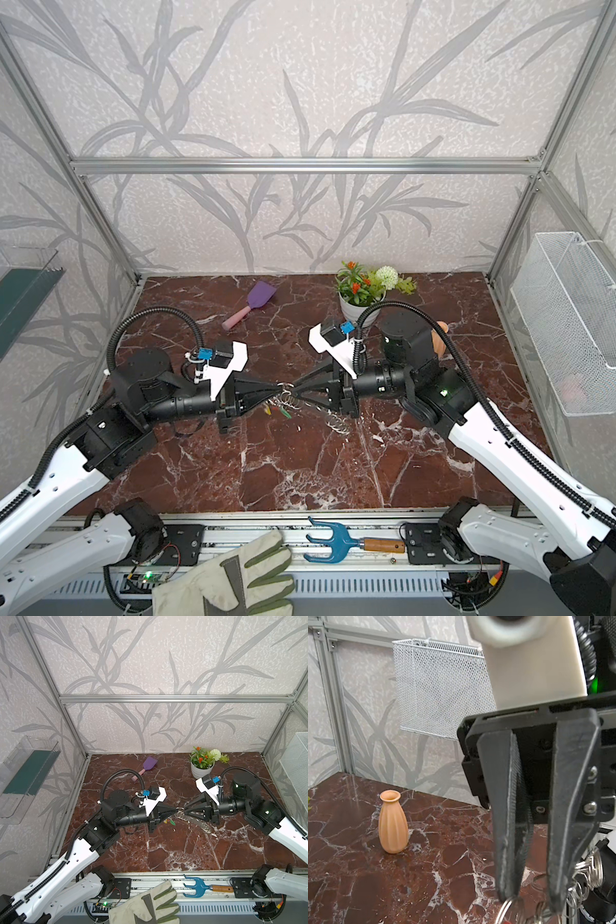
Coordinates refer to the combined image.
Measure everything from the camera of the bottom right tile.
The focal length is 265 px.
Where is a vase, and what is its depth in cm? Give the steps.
Location: (393, 823)
Edge pixels: (388, 790), (396, 853)
Apparent span = √((396 - 388)² + (853 - 790)²) = 64 px
Actual span ≈ 13.1 cm
Depth = focal length · actual span / apparent span = 265 · 13.1 / 64 = 54.2 cm
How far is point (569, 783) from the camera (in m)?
0.115
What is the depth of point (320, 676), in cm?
72.1
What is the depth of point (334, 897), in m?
0.482
